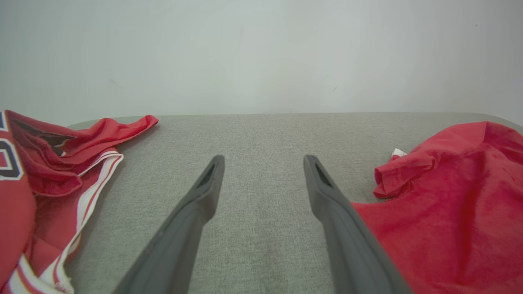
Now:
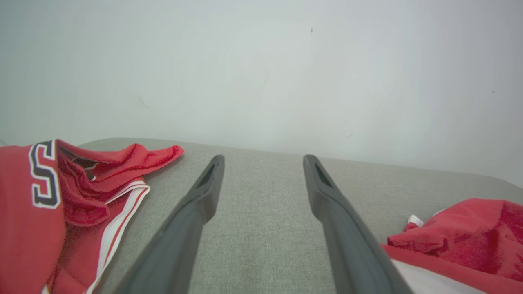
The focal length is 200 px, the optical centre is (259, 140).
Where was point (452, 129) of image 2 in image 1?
[436, 69]
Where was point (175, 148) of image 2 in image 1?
[147, 118]
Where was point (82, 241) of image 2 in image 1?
[57, 212]
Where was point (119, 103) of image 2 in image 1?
[88, 86]
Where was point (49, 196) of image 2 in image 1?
[9, 167]
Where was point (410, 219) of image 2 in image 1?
[394, 152]
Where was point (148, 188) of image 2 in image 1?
[121, 156]
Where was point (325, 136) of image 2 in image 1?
[308, 93]
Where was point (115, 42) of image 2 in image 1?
[69, 19]
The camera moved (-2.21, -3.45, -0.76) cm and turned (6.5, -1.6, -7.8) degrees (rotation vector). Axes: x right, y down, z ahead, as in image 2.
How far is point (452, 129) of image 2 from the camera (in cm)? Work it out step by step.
Same point in image 1: (436, 69)
Lens distortion: too large to triangulate
Depth ≈ 54.8 cm
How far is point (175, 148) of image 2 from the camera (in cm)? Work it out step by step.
Same point in image 1: (147, 118)
Lens distortion: small
Without the rotation = (147, 118) rotated by (-6.5, 1.6, 7.8) degrees = (158, 127)
Parallax in y = 127 - 148 = -21 px
Pixels from centre = 127 - 140 = -13 px
Depth = (focal length × move down - pixels from centre × move ahead) / parallax = (200 × (-3.45) - (-13) × (-0.76)) / (-21) = (-690 - 9.88) / (-21) = -699.88 / (-21) = 33.3 cm
